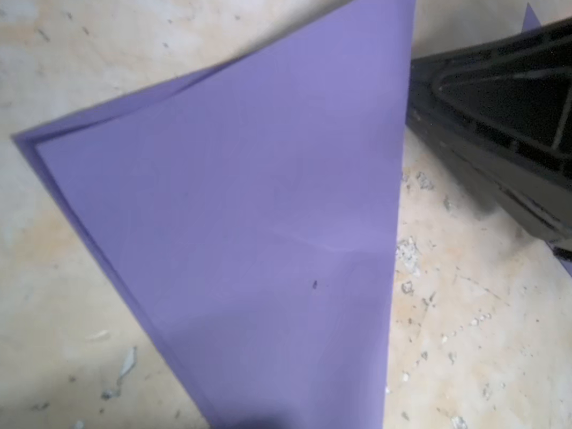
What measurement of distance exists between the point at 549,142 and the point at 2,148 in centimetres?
14.1

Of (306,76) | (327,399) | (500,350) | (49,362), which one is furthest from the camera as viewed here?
(500,350)

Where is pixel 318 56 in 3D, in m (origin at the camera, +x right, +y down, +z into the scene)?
(0.011, -0.047, 0.121)

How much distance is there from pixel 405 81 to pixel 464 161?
38mm

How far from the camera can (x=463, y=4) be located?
180mm

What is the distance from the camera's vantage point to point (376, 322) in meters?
0.111

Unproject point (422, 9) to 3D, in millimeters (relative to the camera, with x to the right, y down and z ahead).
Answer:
(59, -81, 159)

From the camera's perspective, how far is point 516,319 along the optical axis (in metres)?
0.152

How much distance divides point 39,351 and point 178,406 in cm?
2.9

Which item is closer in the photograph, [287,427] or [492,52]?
[287,427]

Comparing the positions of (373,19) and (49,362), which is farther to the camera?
(373,19)

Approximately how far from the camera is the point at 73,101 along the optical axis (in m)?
0.086

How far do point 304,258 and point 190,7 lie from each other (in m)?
0.071

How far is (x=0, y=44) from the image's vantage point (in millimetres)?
82

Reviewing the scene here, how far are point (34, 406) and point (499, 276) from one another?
166 millimetres

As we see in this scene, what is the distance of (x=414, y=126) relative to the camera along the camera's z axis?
0.462 ft

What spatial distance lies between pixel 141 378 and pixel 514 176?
0.126 metres

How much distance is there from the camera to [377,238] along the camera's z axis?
119 mm

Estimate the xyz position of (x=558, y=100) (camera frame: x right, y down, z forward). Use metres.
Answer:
(0.086, -0.033, 0.111)

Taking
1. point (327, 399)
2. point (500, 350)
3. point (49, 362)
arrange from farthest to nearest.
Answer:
point (500, 350) → point (327, 399) → point (49, 362)

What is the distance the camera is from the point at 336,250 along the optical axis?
0.359 ft

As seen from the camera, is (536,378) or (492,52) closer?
(492,52)

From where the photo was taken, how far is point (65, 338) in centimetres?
7.4
